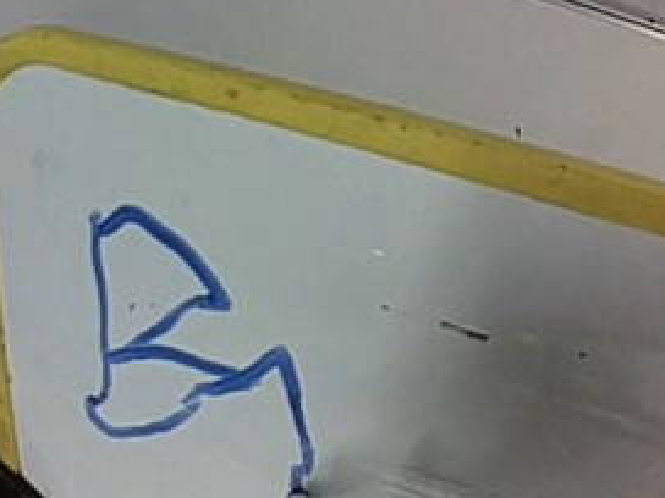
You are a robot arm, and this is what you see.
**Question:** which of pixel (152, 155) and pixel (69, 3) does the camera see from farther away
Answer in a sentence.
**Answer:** Pixel (69, 3) is deeper.

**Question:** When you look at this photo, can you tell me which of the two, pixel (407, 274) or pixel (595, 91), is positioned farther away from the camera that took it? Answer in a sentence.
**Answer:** Pixel (595, 91) is further.

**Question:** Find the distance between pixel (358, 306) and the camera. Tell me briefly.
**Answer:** 12.9 cm from the camera.

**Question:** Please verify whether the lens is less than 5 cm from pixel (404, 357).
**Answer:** No.

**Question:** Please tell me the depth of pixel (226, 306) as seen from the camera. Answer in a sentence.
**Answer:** It's about 13.9 cm away.

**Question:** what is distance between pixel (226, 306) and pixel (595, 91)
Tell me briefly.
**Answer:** Straight line: 31.6 cm.

